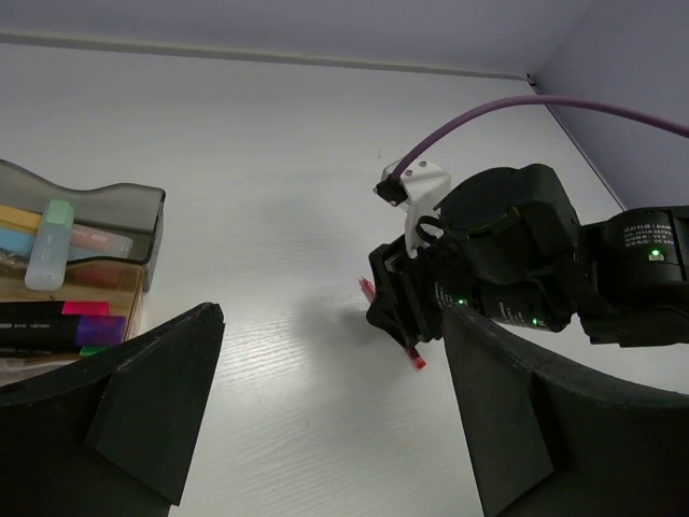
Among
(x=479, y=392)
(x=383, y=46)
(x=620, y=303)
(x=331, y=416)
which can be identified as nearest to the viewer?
(x=479, y=392)

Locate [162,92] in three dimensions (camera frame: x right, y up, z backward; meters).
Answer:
(-0.229, 0.213, -0.515)

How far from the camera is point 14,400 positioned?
0.064 metres

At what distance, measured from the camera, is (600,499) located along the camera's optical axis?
0.062m

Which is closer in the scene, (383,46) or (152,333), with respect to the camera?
(152,333)

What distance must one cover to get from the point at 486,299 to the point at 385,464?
189 mm

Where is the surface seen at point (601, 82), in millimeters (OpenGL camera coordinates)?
(497, 357, -817)

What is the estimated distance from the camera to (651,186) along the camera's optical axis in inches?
29.97

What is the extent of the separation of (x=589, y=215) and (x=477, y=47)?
1.256 ft

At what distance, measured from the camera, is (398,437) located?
15.92 inches

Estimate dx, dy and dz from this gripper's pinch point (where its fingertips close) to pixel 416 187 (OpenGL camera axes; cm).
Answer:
(6.0, 7.7, -18.3)

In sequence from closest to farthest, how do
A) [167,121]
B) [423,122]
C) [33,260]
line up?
[33,260] → [167,121] → [423,122]

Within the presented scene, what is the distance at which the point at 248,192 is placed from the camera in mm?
486

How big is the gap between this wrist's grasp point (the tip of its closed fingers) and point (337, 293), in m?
0.312

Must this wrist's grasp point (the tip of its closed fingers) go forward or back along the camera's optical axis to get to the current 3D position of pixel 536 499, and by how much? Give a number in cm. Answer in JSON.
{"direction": "back", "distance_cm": 7.1}

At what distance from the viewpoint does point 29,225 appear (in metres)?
0.361

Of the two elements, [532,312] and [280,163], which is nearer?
[532,312]

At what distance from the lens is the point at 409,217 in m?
0.335

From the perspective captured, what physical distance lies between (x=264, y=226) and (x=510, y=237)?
29.2 centimetres

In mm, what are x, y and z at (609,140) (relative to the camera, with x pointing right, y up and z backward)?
(513, 243, -816)

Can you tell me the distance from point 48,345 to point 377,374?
0.937 feet

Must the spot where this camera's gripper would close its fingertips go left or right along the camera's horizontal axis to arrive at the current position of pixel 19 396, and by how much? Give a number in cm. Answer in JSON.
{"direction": "left", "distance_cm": 4.7}

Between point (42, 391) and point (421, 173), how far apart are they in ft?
0.998

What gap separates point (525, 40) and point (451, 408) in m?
0.756

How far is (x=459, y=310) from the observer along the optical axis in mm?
133

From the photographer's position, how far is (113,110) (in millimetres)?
478
